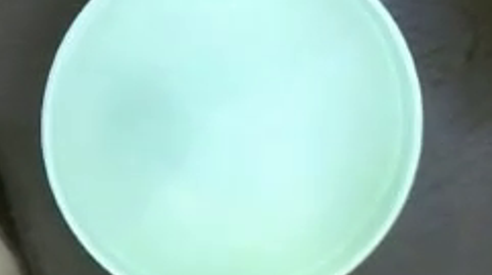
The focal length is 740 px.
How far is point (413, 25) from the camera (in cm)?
28.2
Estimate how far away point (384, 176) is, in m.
0.26
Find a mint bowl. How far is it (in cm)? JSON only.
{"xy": [231, 123], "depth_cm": 25.3}
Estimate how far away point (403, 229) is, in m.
0.31
